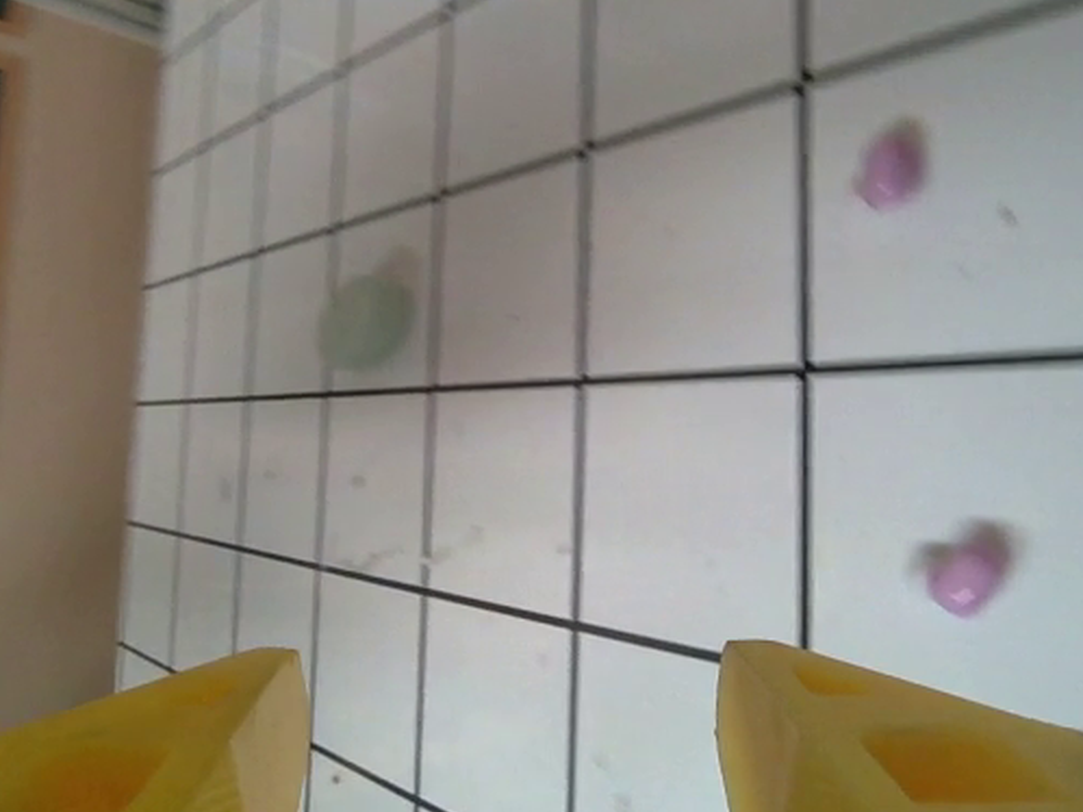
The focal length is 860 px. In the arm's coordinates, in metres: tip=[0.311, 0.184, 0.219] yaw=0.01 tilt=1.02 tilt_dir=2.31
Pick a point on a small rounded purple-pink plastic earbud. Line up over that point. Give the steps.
Small rounded purple-pink plastic earbud: pixel (890, 179)
Spot straight below the gripper: (1071, 609)
Error right in the image ≈ -0.028 m
Error up in the image ≈ 0.130 m
Image right, in the arm's axes = (cos(yaw), sin(yaw)) = (cos(0.01), sin(0.01)) = (1.000, 0.010)
Image up, in the arm's axes = (-sin(yaw), cos(yaw)) = (-0.010, 1.000)
Move = error right × image right + error up × image up = -0.028 × (1.000, 0.010) + 0.130 × (-0.010, 1.000) = (-0.029, 0.130) m
New position = tip + move = (0.311, 0.184) + (-0.029, 0.130) = (0.282, 0.314) m
Length of the move = √((-0.029)² + 0.130²) = 0.133 m
Lined up before moving (within 0.02 m)? 0.133 ≥ 0.02, so no
